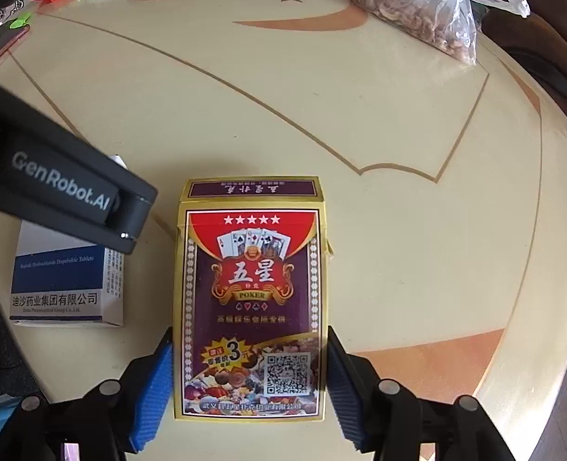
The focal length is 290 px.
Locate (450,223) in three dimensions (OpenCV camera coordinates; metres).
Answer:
(0.108, -0.007, 0.162)

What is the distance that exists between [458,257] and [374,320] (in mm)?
72

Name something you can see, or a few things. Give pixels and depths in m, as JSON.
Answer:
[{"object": "medicine box", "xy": [62, 291], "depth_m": 0.099}]

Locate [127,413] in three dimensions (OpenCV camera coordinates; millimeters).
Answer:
(-42, 50, 57)

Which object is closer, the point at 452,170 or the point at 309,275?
the point at 309,275

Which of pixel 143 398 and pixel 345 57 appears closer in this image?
pixel 143 398

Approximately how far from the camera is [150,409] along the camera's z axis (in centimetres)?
6.6

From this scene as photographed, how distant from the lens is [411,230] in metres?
0.156

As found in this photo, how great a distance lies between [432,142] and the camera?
0.619 feet

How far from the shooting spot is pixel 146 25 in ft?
0.742

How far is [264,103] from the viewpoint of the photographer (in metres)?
0.181

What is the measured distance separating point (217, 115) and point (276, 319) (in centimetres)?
13.6

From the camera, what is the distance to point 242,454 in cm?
10.1

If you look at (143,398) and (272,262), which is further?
(272,262)

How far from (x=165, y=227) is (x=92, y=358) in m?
0.080

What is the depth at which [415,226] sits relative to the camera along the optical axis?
0.157m

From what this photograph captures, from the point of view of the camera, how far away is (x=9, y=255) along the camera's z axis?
0.120m

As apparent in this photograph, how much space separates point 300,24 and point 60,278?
0.298 m
